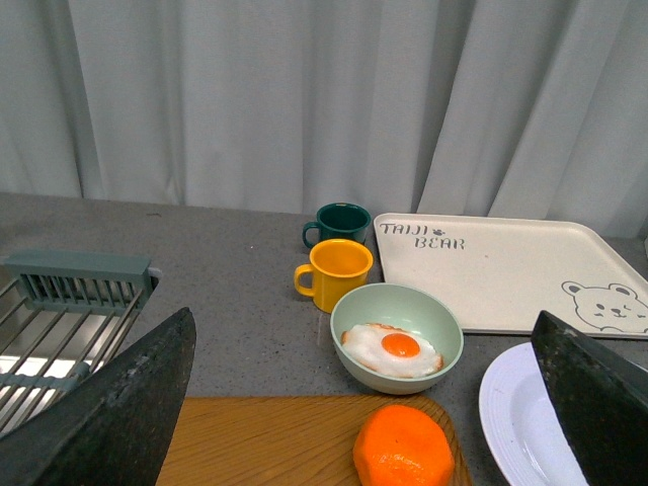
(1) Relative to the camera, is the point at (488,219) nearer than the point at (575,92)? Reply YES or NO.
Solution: NO.
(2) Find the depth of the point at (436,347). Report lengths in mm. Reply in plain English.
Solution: 431 mm.
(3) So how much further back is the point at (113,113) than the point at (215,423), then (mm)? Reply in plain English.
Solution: Roughly 260 mm.
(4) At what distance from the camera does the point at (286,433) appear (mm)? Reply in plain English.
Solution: That's 350 mm.
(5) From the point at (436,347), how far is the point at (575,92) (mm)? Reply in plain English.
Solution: I get 418 mm.
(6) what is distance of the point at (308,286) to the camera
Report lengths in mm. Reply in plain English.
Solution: 527 mm or so.
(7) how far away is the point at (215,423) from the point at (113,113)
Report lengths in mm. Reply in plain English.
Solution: Estimated: 498 mm.
